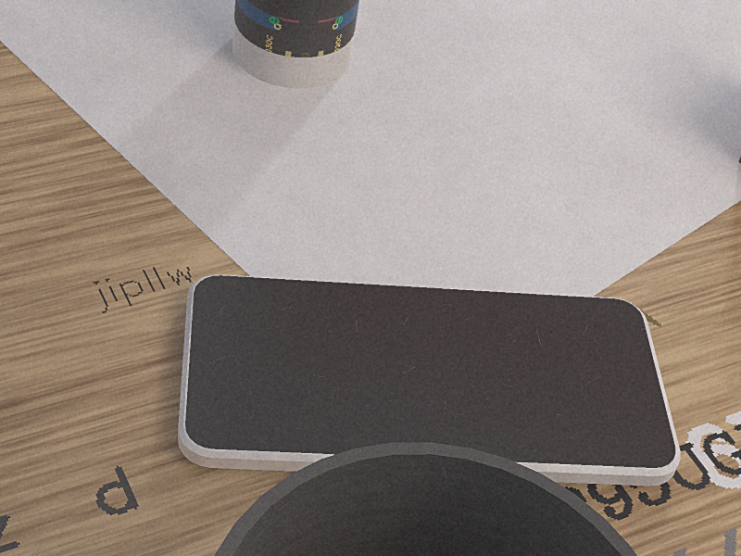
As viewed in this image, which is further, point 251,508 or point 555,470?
point 555,470

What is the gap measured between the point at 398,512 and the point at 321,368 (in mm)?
138

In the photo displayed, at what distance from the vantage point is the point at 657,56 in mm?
576

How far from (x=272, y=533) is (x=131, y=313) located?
0.184 meters

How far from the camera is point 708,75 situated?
22.50 inches

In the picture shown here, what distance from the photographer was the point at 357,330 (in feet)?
1.419

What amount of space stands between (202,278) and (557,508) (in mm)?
200

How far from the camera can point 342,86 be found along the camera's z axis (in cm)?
53.3

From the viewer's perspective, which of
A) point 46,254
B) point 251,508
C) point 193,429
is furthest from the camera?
point 46,254

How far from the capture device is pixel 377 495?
10.95 inches

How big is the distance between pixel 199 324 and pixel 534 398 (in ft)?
0.355

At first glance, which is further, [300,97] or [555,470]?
[300,97]

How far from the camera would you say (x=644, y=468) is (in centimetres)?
40.9

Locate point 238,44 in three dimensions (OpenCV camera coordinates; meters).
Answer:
(-0.052, -0.092, 0.529)

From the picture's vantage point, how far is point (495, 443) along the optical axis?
1.337 ft

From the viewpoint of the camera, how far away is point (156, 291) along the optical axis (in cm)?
44.4

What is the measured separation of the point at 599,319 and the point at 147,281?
0.151 meters

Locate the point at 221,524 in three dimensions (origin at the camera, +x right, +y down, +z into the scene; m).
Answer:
(-0.043, 0.070, 0.385)

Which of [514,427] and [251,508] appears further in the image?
[514,427]

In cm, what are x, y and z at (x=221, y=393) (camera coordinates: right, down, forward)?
(-4.5, 3.5, 40.7)

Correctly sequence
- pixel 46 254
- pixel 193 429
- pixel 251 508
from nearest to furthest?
1. pixel 251 508
2. pixel 193 429
3. pixel 46 254

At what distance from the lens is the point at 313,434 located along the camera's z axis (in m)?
0.401
